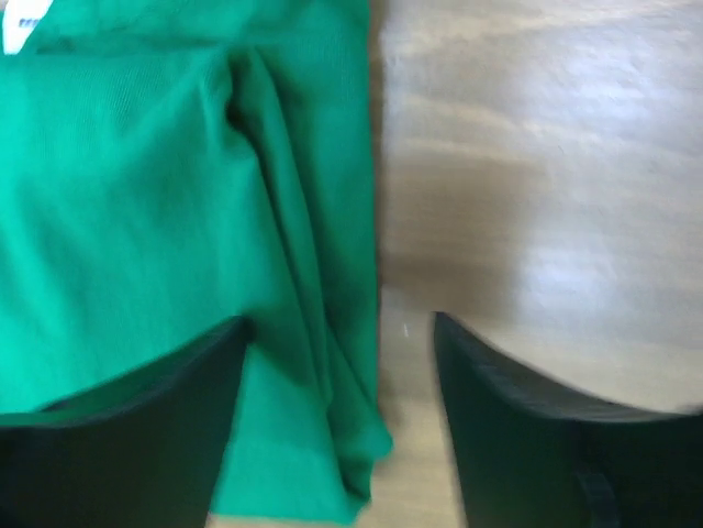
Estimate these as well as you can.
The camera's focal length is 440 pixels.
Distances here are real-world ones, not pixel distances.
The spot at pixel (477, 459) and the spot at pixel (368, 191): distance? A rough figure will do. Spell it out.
nine centimetres

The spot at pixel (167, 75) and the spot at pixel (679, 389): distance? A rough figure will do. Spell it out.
twenty centimetres

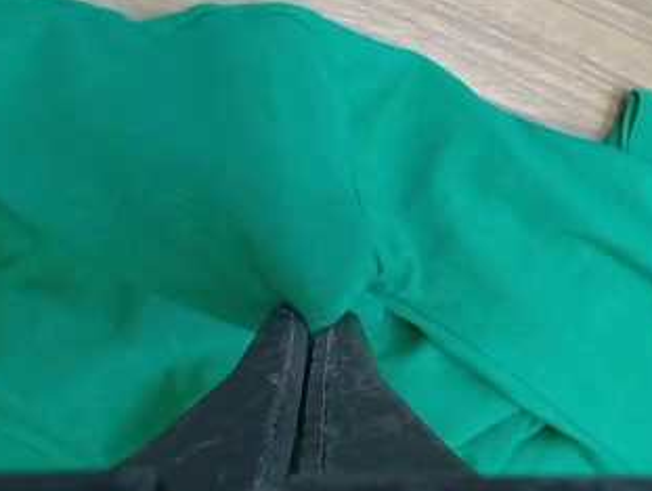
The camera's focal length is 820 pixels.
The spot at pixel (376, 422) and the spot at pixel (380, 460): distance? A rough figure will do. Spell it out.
one centimetre

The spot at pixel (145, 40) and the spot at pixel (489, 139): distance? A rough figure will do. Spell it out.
thirteen centimetres

